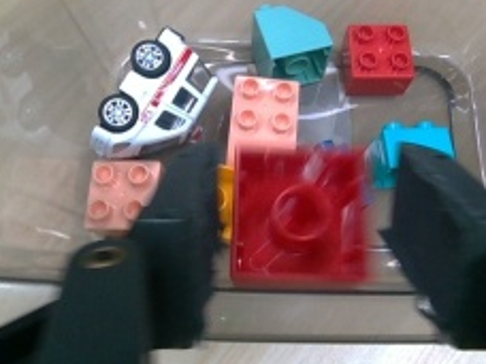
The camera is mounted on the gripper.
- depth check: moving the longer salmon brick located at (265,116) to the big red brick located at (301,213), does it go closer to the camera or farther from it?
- closer
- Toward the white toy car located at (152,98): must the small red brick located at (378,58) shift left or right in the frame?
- left
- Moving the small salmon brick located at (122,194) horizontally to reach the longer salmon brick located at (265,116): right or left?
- right
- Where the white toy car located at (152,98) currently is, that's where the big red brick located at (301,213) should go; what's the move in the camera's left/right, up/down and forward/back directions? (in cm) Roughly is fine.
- left by 6 cm, up by 4 cm, forward by 10 cm
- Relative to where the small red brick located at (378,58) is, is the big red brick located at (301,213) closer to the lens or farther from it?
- closer
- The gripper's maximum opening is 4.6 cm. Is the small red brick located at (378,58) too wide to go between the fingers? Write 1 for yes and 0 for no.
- 0
